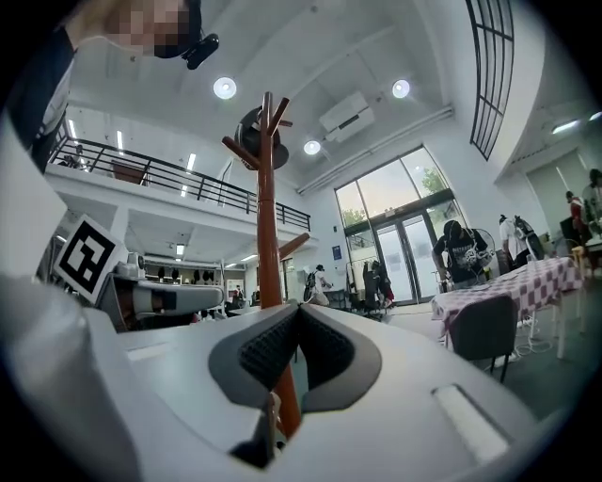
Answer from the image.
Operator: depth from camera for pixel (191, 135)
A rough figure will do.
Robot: Seen from the camera, pixel (191, 135) lies at a depth of 10 ft.
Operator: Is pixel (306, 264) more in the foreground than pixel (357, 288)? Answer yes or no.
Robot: No.
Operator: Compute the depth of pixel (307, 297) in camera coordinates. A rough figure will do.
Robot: Relative to the camera, pixel (307, 297) sits at a depth of 13 ft.
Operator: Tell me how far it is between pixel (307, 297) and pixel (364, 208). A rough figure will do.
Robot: Taking depth into account, pixel (307, 297) and pixel (364, 208) are 11 ft apart.
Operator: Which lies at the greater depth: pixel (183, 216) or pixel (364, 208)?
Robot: Between pixel (364, 208) and pixel (183, 216), the one that lies farther from the camera is pixel (364, 208).
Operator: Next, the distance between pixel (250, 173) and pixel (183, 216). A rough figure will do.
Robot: Pixel (250, 173) and pixel (183, 216) are 8 ft apart.
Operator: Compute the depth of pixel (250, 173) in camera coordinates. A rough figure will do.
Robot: Pixel (250, 173) has a depth from the camera of 14 ft.
